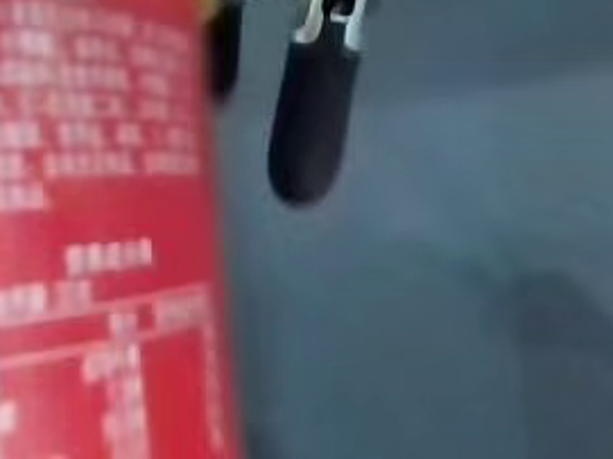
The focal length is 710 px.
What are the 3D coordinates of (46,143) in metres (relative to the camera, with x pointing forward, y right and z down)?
(0.060, -0.023, -0.007)

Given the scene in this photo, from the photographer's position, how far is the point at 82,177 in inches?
2.44

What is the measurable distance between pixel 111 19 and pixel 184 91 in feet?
0.040

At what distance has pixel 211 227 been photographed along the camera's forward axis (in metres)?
0.078

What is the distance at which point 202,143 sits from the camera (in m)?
0.077

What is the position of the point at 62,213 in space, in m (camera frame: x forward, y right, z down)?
(0.061, -0.021, -0.001)

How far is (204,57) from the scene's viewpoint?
0.080 metres

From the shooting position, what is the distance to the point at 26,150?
5.9 centimetres

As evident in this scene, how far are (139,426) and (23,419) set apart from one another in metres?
0.011

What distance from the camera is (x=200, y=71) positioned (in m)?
0.078

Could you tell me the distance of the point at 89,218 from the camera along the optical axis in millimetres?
63

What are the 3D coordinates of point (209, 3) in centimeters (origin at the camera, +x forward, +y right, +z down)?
(8.2, -1.1, -2.7)

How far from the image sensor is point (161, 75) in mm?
70

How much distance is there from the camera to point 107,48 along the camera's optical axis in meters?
0.064
